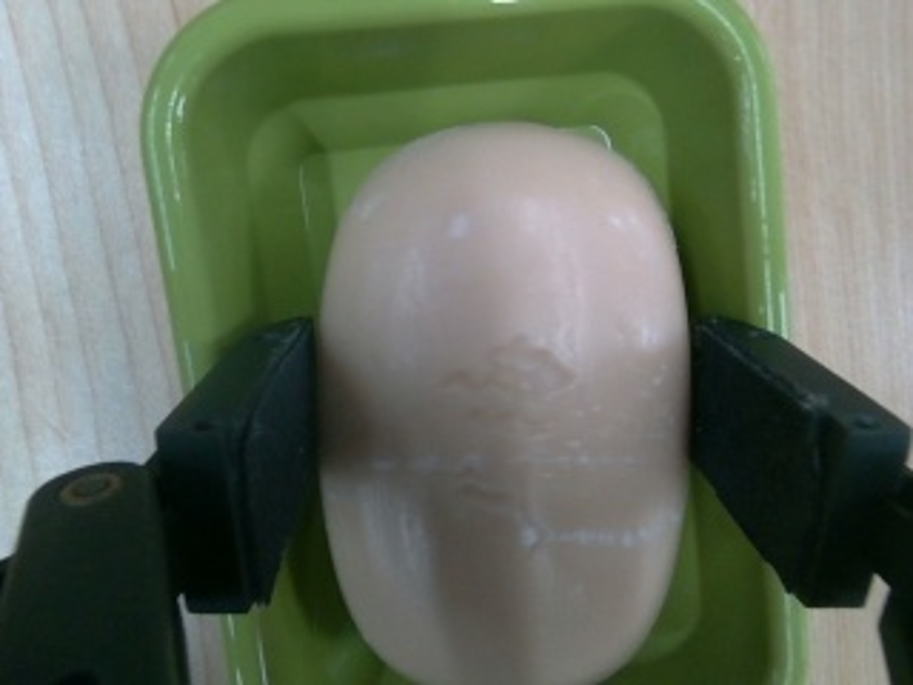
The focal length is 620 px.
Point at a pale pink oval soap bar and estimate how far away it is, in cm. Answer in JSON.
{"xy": [506, 326], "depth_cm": 7.4}
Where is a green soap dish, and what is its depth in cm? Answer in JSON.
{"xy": [301, 84], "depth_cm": 9.8}
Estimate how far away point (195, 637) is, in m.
0.125
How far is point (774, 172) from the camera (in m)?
0.095
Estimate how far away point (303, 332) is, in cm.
8.5
